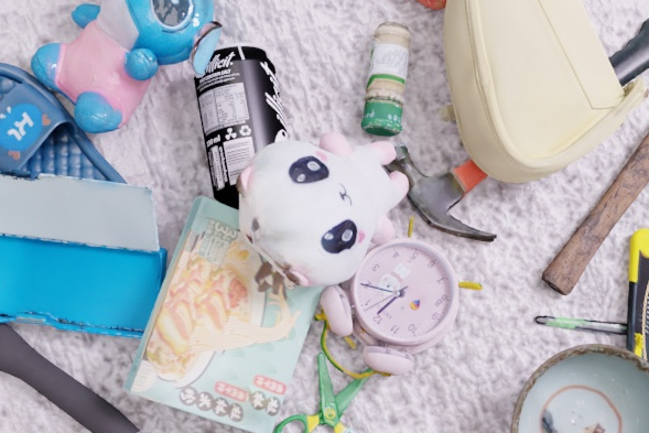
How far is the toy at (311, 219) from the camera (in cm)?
92.6
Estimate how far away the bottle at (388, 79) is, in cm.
101.1
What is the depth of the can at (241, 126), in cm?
98.1
